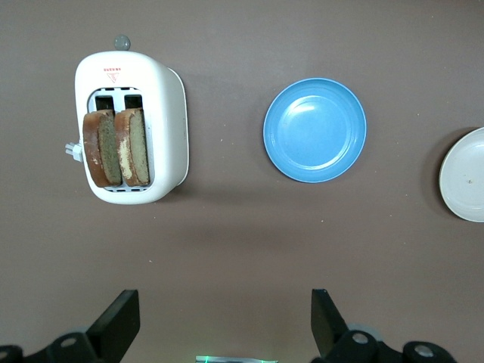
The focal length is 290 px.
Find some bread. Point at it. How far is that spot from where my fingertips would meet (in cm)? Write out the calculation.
Where the fingertips would meet: pixel (226, 295), depth ≈ 16.4 cm
Bread: pixel (98, 126), depth ≈ 37.2 cm
Ahead = object depth - fingertip depth = 37.2 - 16.4 = 20.8 cm
Right of the fingertips ≈ -17.6 cm
Down from the fingertips ≈ -13.7 cm
Distance = sqrt(ahead^2 + right^2 + down^2) = sqrt(20.8^2 + (-17.6)^2 + (-13.7)^2) = 30.5 cm
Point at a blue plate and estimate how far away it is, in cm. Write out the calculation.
Position in the image: (314, 124)
Opposite edges: (314, 78), (314, 182)
Apparent size = 182 - 78 = 104 px
Actual size ≈ 19.8 cm
Depth = focal length * actual size / apparent size = 290 * 19.8 / 104 = 55.2 cm
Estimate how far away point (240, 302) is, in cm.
65.6
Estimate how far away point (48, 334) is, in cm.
66.9
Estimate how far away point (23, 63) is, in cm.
54.7
